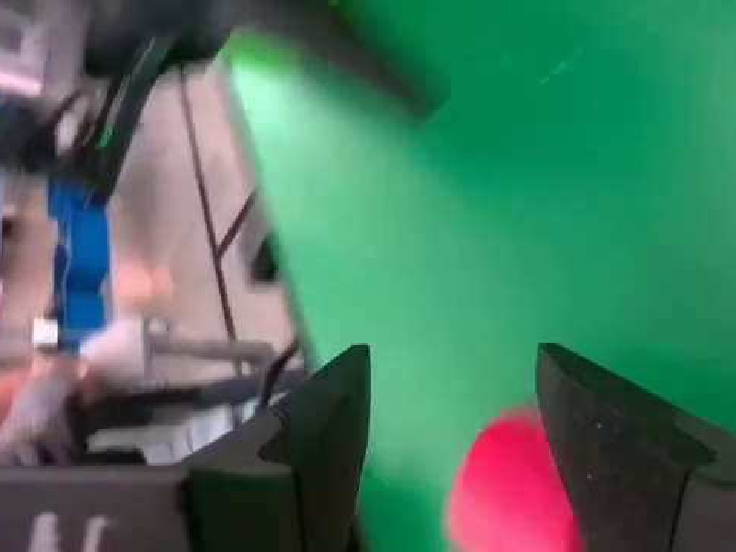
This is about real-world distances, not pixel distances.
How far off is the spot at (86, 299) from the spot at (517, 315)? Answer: Around 103.0in, point to point.
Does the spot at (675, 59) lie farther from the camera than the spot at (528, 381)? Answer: no
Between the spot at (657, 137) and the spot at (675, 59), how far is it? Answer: approx 0.8in
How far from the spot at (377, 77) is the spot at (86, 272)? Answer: Close to 100.9in.
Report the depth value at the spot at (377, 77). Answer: It's 5.3in away.
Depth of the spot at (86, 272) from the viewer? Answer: Close to 92.6in.
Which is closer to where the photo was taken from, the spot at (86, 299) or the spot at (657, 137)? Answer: The spot at (657, 137) is closer to the camera.
